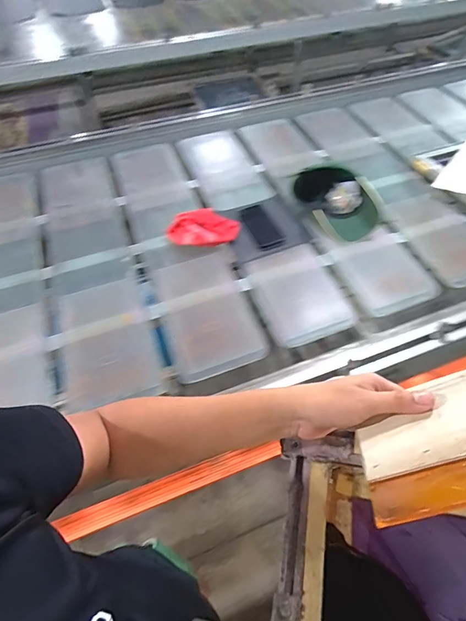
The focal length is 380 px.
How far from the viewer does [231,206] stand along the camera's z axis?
3.587 ft

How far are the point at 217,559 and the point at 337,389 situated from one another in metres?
1.147

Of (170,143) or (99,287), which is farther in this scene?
(170,143)

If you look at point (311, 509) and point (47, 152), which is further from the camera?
point (47, 152)

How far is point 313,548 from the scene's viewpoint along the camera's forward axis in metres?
0.367

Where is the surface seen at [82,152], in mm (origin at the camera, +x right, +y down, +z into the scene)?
(-504, -531, 1257)

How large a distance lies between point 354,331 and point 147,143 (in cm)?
95.2

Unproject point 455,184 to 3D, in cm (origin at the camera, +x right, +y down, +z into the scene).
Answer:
(64.5, -36.6, 104.4)

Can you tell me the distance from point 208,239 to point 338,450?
0.681 metres

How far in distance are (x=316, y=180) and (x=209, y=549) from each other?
1211 millimetres

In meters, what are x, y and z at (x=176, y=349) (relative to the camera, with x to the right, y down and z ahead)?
(-0.120, 0.082, 0.815)

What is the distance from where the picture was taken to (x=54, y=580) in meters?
0.238

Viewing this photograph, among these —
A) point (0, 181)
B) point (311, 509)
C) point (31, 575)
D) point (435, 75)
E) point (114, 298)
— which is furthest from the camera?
point (435, 75)

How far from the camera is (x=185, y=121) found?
132.8 centimetres

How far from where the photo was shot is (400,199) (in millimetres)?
1067

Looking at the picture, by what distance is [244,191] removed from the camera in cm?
112.9

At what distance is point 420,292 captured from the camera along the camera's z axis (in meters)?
0.889

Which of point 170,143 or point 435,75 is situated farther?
point 435,75

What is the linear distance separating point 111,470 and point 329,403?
0.232m

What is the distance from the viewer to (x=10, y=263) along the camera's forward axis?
1.008 metres

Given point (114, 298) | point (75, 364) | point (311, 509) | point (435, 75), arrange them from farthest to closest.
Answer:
point (435, 75), point (114, 298), point (75, 364), point (311, 509)

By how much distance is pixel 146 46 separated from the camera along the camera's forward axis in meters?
1.674

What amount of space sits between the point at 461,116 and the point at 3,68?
189.6 cm
